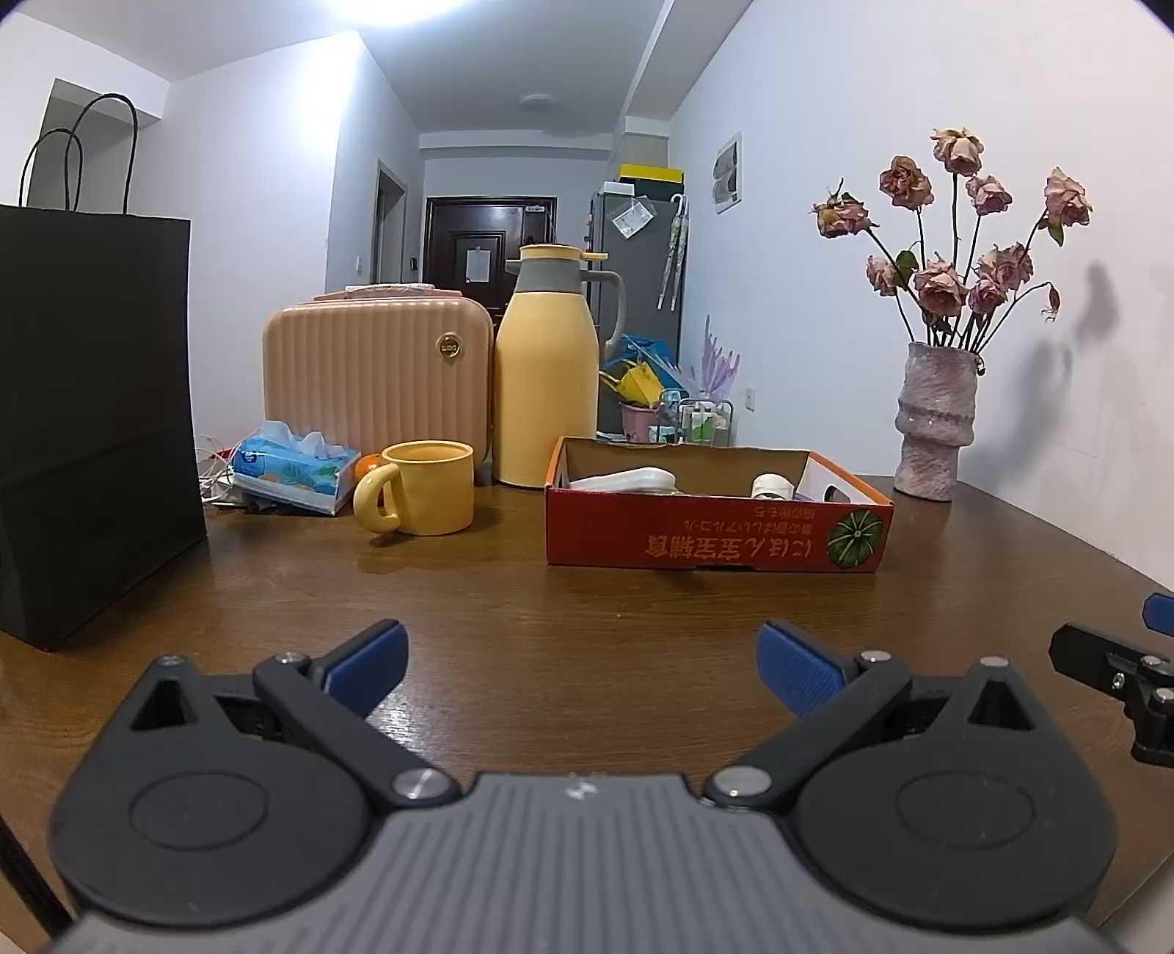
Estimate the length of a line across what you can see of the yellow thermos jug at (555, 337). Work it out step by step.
Real size: about 31.6 cm
Edge pixels: (531, 488), (570, 245)
Apparent size = sqrt((570 - 531)^2 + (488 - 245)^2) = 246 px
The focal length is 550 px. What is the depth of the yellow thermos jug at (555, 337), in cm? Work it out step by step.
Distance = focal length * real size / apparent size = 550 * 31.6 / 246 = 70.7 cm
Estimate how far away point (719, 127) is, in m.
2.269
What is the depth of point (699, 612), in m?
0.410
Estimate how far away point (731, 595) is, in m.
0.437
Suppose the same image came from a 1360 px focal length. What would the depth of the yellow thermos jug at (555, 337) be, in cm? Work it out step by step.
Distance = focal length * real size / apparent size = 1360 * 31.6 / 246 = 174.7 cm
